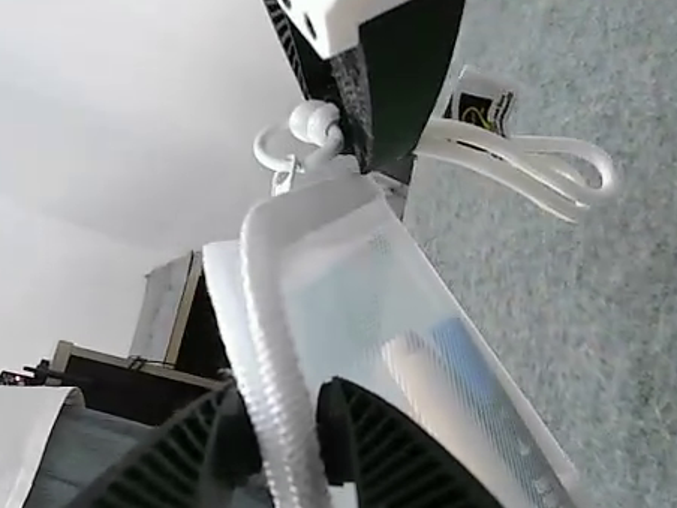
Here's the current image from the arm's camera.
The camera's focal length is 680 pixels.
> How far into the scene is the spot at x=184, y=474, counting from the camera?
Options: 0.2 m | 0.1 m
0.1 m
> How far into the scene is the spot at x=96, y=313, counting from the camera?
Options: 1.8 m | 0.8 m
1.8 m
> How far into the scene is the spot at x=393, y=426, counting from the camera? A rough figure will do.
0.1 m
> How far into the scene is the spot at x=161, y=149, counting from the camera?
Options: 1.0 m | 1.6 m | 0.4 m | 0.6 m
1.6 m
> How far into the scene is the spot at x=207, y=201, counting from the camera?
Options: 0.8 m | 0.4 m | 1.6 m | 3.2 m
1.6 m
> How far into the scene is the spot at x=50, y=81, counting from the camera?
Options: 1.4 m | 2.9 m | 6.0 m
1.4 m
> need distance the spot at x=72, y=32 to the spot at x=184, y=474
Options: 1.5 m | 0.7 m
1.5 m
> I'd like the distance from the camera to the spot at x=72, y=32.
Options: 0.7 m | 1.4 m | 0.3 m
1.4 m
